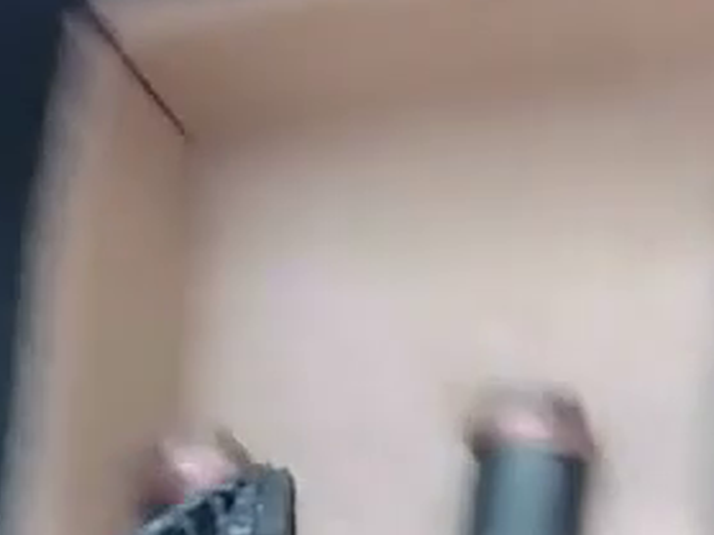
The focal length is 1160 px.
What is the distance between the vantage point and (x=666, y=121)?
0.679ft

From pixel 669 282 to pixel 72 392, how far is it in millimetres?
100

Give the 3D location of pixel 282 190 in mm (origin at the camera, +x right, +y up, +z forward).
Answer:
(-14, 15, 226)

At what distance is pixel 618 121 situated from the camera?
0.210m

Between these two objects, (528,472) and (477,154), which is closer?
(528,472)

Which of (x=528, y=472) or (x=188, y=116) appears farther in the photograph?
(x=188, y=116)

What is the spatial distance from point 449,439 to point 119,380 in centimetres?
5.7

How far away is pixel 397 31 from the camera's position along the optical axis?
20.6cm

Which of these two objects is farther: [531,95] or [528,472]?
[531,95]

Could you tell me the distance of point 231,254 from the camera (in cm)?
22.4

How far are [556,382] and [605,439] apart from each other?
0.041 ft

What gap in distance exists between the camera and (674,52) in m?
0.211

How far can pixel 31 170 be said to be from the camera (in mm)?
248

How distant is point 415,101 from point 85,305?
0.250 feet

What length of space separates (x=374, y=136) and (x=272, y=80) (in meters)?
0.022

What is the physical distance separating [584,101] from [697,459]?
0.068m

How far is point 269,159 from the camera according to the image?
22.9 cm

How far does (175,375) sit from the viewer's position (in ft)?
0.688

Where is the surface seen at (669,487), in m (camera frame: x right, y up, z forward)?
(0.050, -0.035, 0.185)

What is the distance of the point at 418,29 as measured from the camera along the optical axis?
0.674ft

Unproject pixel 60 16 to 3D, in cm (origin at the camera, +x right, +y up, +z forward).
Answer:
(-6.6, 5.5, 26.0)
